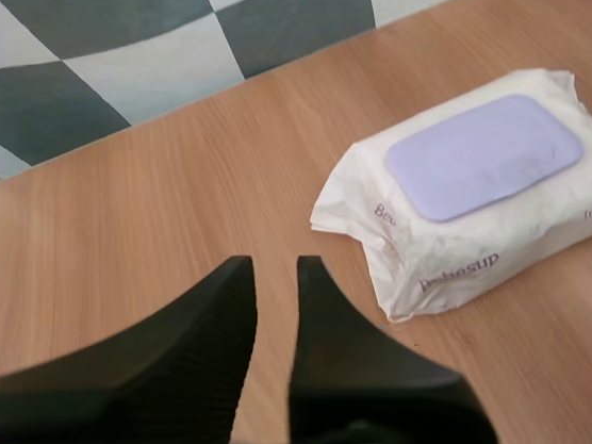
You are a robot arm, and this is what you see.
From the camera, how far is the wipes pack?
24.5 centimetres
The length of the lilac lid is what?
10.8 centimetres
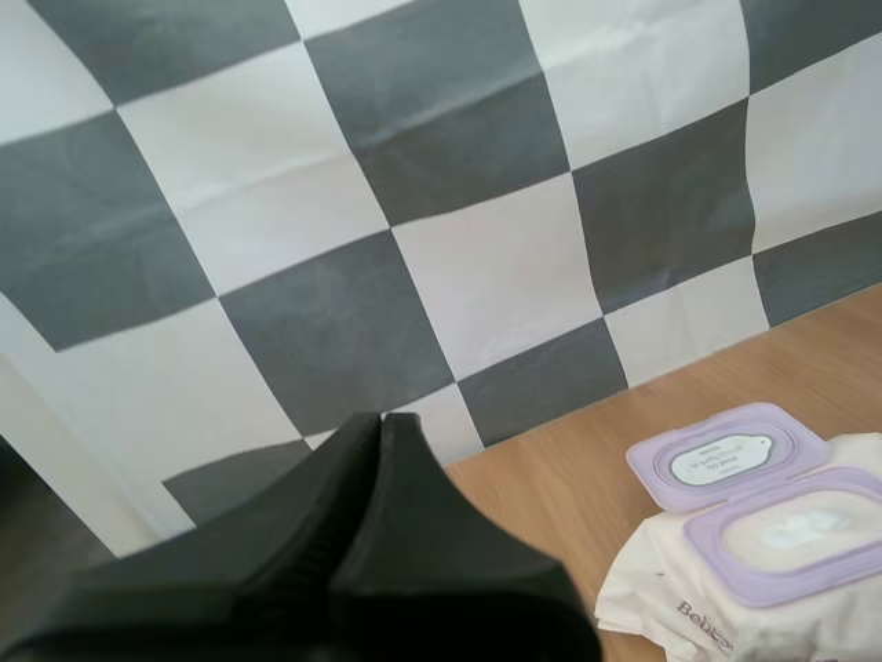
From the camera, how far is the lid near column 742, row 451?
33.6 centimetres
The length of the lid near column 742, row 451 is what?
10.9 centimetres
